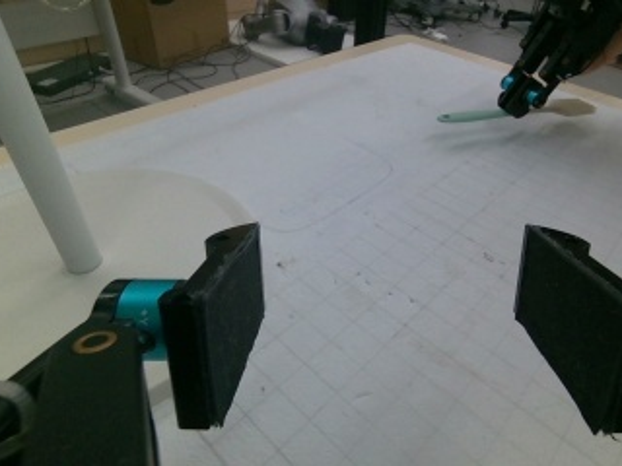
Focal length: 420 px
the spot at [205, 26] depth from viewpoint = 235.9 cm
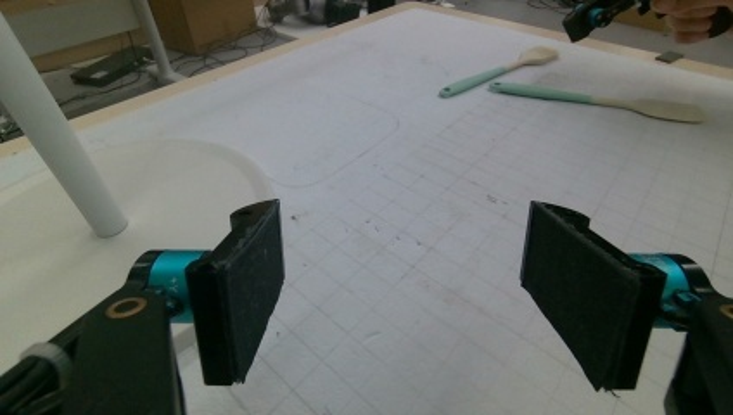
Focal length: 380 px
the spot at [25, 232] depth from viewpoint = 23.5 cm
